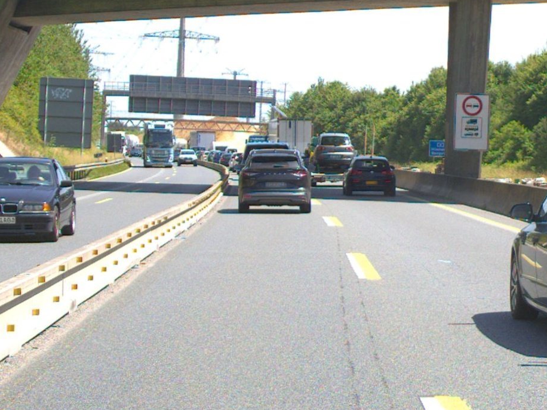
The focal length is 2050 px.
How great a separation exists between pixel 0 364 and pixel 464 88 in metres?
65.4

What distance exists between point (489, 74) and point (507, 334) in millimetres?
57466

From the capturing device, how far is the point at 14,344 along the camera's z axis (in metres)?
14.6

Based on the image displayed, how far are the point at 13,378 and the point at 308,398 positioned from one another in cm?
213

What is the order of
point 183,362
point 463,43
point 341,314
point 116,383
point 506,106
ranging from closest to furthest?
point 116,383
point 183,362
point 341,314
point 506,106
point 463,43

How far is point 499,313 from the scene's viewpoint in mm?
19342

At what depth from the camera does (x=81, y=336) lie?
16.7 metres

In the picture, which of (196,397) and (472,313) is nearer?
(196,397)

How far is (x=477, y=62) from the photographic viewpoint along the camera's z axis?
2958 inches

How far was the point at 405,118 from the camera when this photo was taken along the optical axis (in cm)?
7224

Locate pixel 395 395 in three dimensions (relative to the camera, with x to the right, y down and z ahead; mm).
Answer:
(762, 1178, 12734)

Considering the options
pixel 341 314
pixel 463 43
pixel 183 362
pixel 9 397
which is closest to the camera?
pixel 9 397

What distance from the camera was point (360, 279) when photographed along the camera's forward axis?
2411 centimetres

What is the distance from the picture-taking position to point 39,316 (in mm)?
16408

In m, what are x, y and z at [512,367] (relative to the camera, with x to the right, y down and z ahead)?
(1.69, 1.15, 14.48)

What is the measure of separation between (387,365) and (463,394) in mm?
1725

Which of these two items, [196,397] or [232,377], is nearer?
[196,397]

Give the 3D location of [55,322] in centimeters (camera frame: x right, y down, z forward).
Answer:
(-176, 94, 1660)

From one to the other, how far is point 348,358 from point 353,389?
1998 millimetres

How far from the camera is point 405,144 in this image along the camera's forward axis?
72054 millimetres

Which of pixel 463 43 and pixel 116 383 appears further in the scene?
pixel 463 43

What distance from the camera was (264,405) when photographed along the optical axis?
1230 centimetres

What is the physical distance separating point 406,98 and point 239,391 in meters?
58.9
